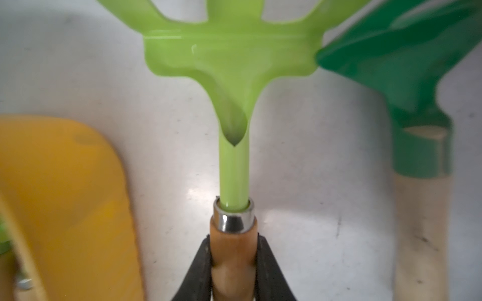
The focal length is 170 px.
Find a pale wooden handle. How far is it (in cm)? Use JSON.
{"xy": [233, 248], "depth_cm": 7.0}
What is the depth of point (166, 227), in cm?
13.5
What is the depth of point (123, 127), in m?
0.119
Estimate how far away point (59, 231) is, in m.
0.085
